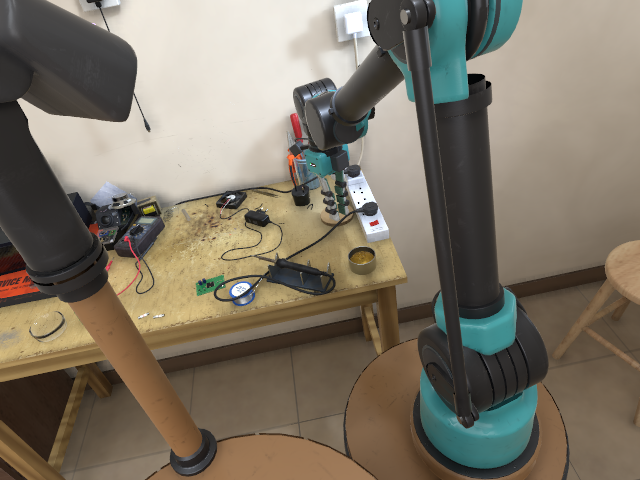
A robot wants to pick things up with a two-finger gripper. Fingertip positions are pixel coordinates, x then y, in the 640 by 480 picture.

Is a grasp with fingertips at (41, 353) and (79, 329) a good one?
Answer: No

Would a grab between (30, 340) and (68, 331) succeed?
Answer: Yes

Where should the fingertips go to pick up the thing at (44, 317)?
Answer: [[33, 344], [70, 319]]

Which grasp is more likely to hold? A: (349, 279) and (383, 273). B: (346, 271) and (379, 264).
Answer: B

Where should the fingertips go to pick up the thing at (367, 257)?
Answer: [[345, 266], [381, 261]]

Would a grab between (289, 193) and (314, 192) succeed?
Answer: Yes

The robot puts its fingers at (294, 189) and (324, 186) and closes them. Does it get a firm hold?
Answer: No

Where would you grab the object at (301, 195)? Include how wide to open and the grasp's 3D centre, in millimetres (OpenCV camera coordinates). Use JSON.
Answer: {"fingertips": [[288, 198], [313, 192]], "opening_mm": 71, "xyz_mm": [-54, -126, 1316]}

